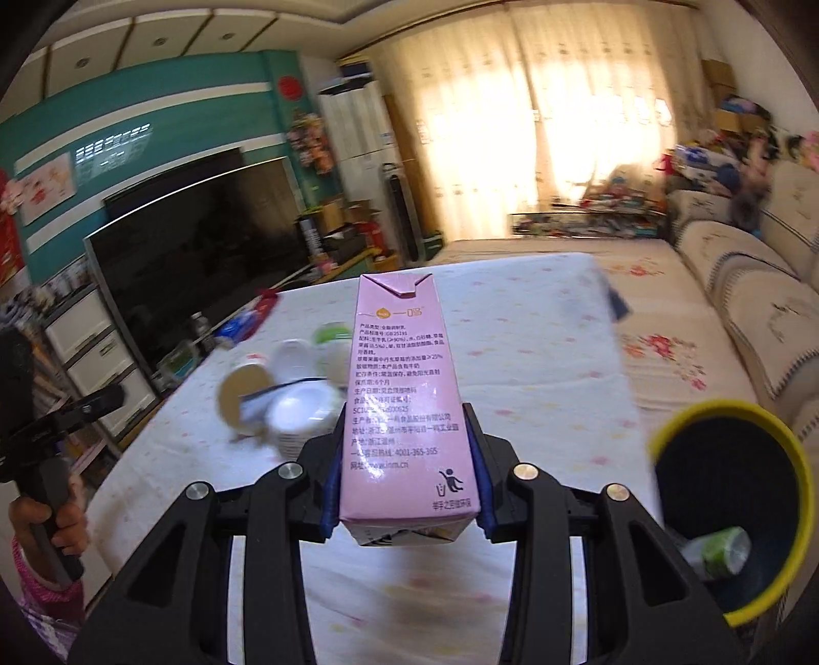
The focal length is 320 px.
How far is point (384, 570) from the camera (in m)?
0.156
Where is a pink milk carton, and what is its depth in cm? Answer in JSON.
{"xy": [408, 477], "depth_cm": 7.9}
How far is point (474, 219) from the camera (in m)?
2.754
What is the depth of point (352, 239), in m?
2.241
